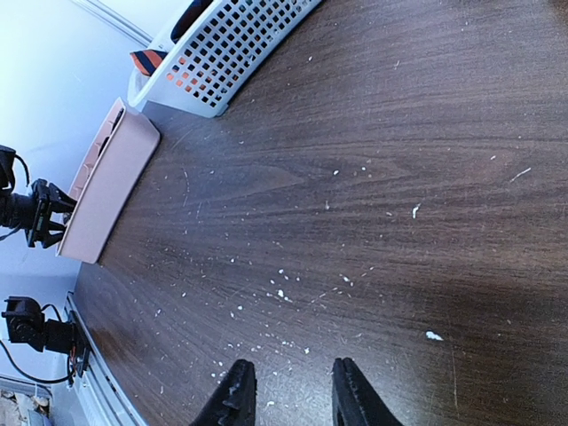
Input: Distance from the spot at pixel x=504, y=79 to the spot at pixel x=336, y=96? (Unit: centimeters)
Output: 13.4
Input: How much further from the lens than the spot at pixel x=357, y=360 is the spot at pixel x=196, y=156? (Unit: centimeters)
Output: 21.2
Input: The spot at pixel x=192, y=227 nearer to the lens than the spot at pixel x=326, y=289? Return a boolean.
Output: False
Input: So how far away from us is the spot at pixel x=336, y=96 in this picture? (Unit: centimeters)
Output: 23.6
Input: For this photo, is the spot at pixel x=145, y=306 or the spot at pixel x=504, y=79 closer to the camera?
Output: spot at pixel x=504, y=79
